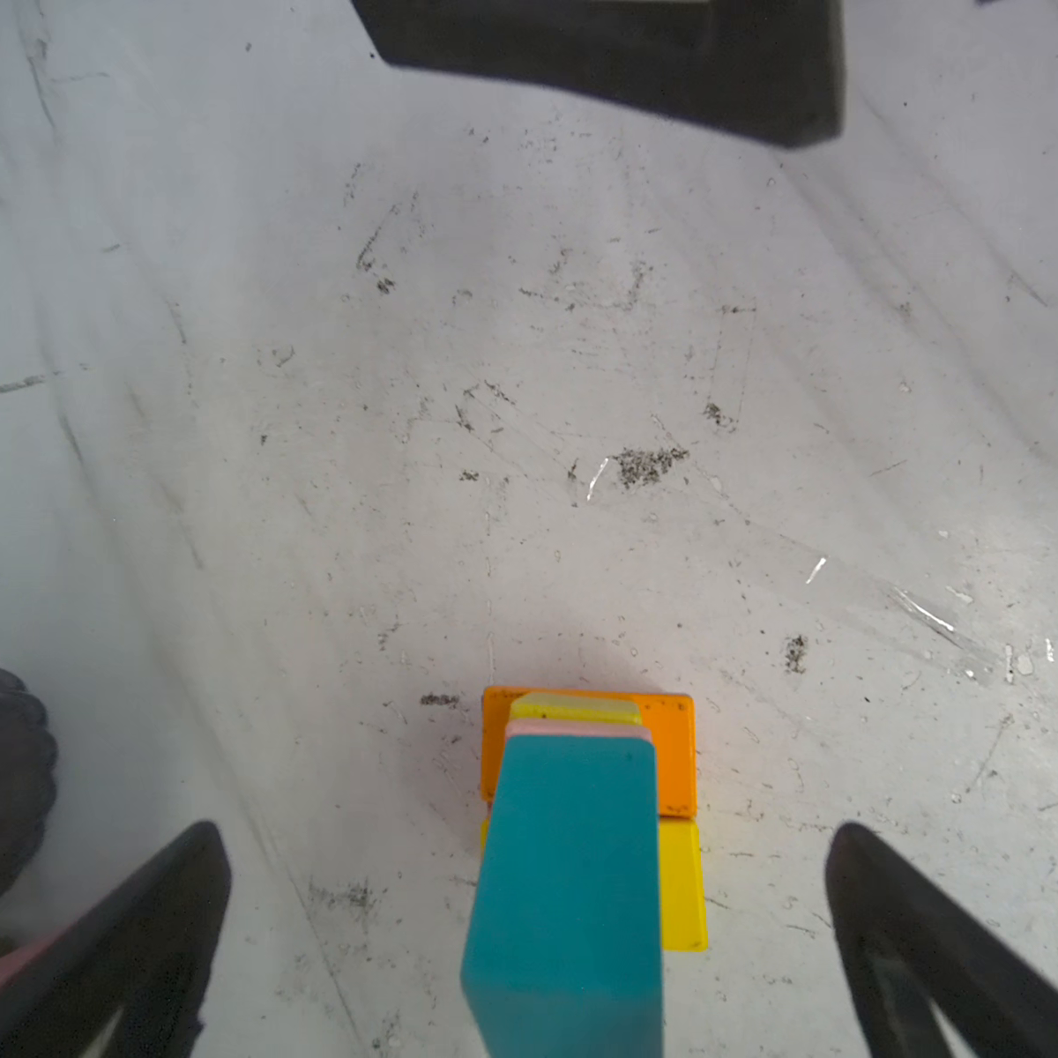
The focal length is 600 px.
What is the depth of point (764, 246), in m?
0.244
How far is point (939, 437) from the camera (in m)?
0.218
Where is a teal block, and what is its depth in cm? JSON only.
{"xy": [562, 975], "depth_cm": 8.8}
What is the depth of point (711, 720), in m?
0.212
